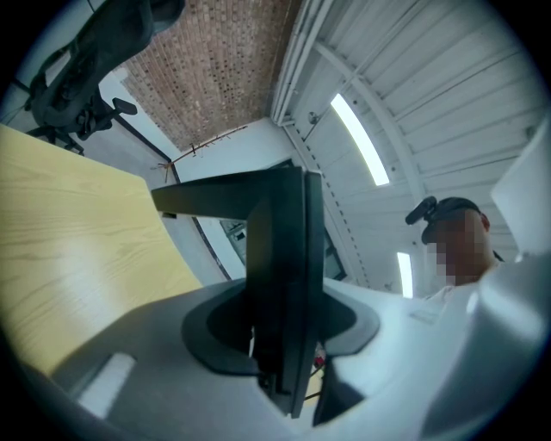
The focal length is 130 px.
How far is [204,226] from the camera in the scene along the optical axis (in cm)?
238.6

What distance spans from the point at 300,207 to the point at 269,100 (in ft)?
9.763

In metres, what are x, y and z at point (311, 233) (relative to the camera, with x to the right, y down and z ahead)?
(0.019, 0.010, 0.069)

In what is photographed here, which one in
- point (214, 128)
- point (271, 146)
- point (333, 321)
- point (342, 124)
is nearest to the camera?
point (333, 321)

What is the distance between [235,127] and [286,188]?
3051 mm

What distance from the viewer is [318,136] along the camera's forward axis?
2.130m

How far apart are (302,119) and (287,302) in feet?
9.707

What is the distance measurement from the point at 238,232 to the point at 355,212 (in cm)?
237.4

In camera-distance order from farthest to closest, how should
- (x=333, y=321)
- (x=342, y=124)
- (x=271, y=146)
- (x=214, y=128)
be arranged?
1. (x=271, y=146)
2. (x=214, y=128)
3. (x=342, y=124)
4. (x=333, y=321)

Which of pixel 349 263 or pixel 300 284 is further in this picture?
pixel 349 263

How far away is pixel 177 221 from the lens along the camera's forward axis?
5.900ft

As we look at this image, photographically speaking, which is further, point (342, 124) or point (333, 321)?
point (342, 124)

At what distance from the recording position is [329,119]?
1.705 meters

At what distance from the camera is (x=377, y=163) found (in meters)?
1.123

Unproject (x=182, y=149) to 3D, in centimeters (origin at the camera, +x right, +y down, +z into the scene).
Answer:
(-187.2, -131.8, 206.5)

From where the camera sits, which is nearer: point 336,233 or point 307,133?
point 307,133

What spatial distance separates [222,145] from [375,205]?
3.021 meters

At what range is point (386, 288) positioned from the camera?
5.545ft

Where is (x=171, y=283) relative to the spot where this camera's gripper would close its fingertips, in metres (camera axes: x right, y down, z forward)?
(-0.328, 0.153, 0.195)

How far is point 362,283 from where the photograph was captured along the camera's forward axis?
283.7cm

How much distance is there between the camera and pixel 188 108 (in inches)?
53.12

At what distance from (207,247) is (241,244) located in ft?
2.307

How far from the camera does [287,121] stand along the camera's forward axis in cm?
238.7

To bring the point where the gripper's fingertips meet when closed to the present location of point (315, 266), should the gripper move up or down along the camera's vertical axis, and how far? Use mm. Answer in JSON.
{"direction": "up", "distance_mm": 25}

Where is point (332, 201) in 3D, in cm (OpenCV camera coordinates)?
(121.4, -30.7, 268.7)

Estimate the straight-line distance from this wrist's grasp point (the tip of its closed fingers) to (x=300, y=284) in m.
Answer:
0.046

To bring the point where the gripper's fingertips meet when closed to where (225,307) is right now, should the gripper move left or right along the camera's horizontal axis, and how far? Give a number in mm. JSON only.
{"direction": "left", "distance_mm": 40}
